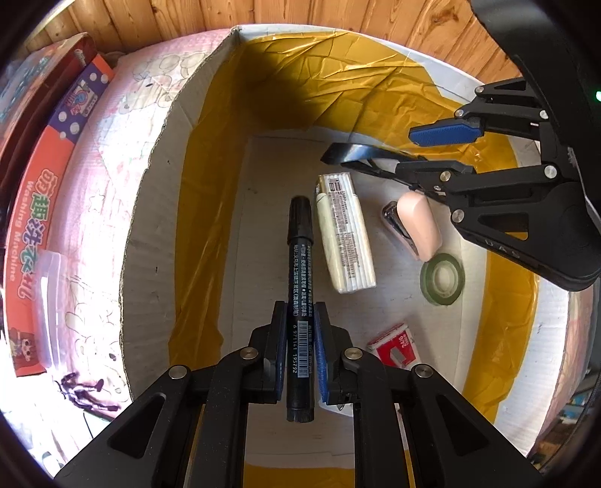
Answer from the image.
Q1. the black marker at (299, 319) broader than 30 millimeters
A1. nope

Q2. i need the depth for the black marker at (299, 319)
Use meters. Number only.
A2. 0.11

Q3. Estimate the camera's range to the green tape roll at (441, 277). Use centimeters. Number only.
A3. 18

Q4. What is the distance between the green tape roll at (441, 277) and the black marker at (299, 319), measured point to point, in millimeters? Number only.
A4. 152

